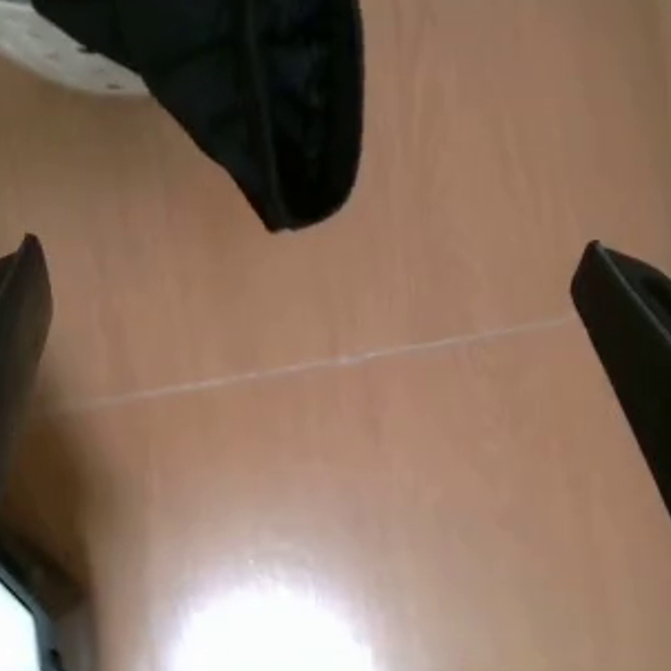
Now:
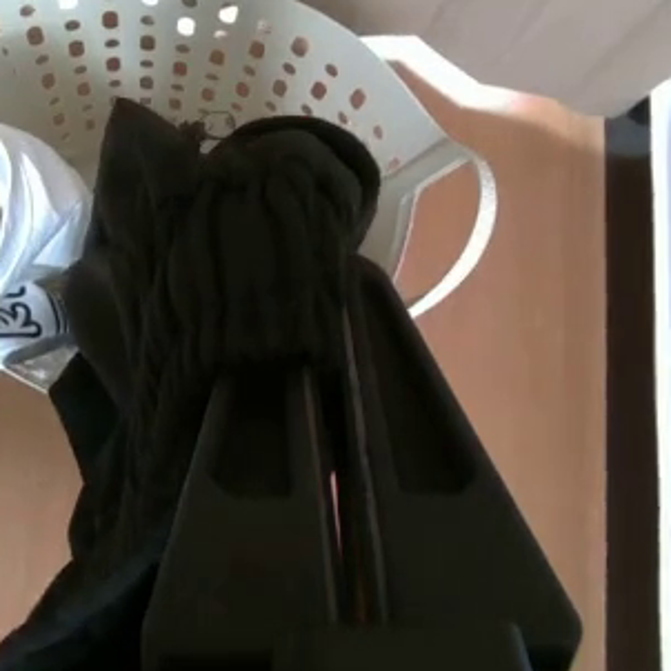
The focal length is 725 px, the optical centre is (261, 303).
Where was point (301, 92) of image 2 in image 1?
out of view
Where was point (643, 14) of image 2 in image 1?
out of view
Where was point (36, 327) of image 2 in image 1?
out of view
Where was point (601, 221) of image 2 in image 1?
out of view
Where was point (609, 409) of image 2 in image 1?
out of view
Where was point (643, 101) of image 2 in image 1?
out of view
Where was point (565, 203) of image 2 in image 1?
out of view
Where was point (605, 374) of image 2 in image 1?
out of view
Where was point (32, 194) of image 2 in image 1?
out of view
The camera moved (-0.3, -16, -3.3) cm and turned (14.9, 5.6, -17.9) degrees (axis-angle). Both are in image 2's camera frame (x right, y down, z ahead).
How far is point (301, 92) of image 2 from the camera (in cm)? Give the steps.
Match in image 1: out of view, so can't triangulate
Estimated depth ≈ 66.3 cm
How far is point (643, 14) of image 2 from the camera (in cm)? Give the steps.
Match in image 1: out of view, so can't triangulate
Estimated depth ≈ 81.9 cm
